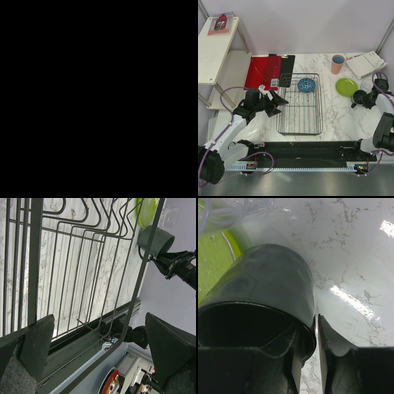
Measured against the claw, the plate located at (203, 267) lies left.
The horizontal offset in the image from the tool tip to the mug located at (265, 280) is 33 millimetres to the left.
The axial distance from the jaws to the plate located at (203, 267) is 84 millimetres.
